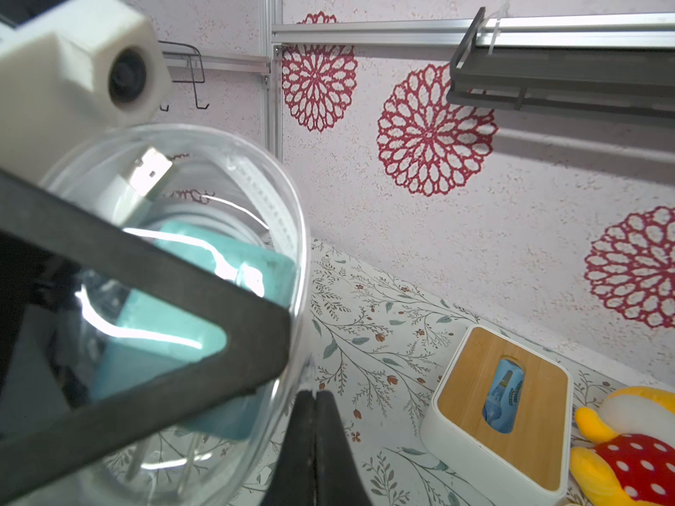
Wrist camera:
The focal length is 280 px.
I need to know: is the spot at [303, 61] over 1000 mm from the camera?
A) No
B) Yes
A
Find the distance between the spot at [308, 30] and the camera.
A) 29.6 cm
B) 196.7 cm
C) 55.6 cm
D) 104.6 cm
C
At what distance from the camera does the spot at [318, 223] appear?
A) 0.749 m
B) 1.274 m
A
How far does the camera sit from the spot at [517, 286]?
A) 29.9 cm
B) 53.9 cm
B
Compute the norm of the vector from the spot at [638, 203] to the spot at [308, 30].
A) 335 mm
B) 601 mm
B
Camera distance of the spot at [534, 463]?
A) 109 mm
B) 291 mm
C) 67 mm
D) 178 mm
B
